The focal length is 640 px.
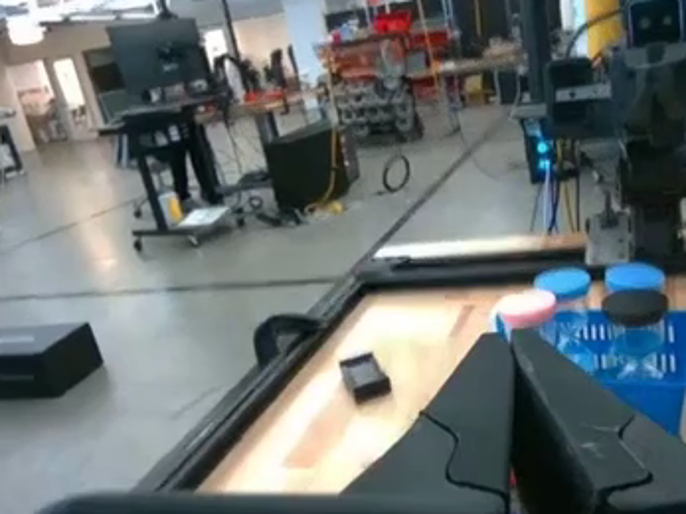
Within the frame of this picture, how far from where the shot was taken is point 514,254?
0.80m

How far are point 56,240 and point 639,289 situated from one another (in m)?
5.69

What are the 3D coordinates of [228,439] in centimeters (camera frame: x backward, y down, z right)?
(-56.6, 15.4, -9.4)

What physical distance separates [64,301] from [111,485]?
7.045ft

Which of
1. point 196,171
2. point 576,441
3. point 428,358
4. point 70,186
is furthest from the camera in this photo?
point 70,186

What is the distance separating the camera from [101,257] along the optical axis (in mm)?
4756

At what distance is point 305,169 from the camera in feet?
15.41

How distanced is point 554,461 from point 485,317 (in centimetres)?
62.9

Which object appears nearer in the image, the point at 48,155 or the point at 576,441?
the point at 576,441

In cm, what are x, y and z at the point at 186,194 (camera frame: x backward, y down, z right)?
(-508.1, -47.3, -114.8)

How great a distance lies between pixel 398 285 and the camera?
81.5cm

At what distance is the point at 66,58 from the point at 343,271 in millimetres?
3819

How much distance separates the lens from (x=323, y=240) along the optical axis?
4107 mm

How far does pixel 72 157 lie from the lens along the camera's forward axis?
669.6 centimetres

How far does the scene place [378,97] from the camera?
221.58 inches

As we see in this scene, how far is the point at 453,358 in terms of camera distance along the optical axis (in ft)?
2.03

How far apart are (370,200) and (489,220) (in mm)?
1221

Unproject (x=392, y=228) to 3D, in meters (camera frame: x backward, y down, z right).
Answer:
(-4.004, -0.179, 0.320)

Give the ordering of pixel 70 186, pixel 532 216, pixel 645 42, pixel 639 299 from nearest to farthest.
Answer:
pixel 639 299, pixel 645 42, pixel 532 216, pixel 70 186

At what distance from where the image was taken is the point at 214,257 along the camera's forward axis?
4.21 metres

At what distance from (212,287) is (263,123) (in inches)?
75.53

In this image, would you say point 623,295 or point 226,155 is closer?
point 623,295

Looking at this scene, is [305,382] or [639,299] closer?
[639,299]
